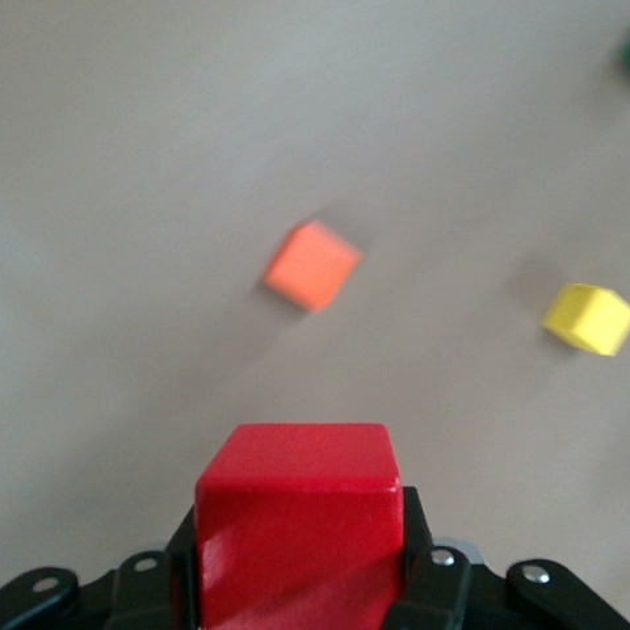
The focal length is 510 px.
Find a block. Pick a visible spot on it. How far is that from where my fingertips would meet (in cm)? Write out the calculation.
Where the fingertips would meet: pixel (309, 513), depth ≈ 16.4 cm
Block: pixel (301, 504), depth ≈ 11.8 cm
Forward = object depth − fingertip depth = 11.8 − 16.4 = -4.6 cm
Right of the fingertips ≈ 0.1 cm
Down from the fingertips ≈ -1.9 cm
Total distance = √(forward² + right² + down²) = √((-4.6)² + 0.1² + (-1.9)²) = 5.0 cm
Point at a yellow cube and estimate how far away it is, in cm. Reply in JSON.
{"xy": [589, 315], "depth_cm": 47.0}
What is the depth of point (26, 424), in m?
0.398
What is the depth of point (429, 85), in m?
0.440
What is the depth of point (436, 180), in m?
0.455
